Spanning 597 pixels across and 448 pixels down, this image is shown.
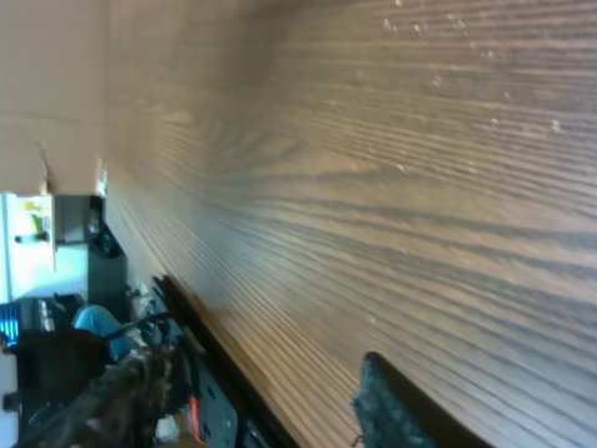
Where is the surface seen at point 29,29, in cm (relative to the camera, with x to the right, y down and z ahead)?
(-46.6, -33.7, 66.0)

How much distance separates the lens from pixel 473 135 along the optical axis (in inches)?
6.86

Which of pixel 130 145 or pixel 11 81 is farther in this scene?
pixel 11 81

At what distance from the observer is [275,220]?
0.295 meters

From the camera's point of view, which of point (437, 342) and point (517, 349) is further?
point (437, 342)

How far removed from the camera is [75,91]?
0.727m

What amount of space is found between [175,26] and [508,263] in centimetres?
42.7

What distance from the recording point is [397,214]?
208mm

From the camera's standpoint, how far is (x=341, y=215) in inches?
9.47

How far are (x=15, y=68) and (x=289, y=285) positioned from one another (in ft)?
2.279

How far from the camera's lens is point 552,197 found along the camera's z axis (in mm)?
152

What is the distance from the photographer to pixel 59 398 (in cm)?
28.3

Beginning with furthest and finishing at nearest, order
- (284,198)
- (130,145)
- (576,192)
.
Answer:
(130,145) → (284,198) → (576,192)

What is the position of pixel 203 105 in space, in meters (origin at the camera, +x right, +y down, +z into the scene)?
(-0.094, -0.116, 0.391)

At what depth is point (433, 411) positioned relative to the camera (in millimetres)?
68

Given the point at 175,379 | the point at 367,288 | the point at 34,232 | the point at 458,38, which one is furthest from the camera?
the point at 34,232

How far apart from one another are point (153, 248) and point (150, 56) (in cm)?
25.7

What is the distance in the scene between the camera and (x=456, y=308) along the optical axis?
18.4 cm

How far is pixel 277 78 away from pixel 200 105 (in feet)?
0.450

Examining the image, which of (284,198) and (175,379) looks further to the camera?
(175,379)

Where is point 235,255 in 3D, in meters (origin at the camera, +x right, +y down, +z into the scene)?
(-0.054, 0.027, 0.347)

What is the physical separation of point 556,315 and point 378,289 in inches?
3.29

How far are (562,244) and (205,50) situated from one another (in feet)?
1.129
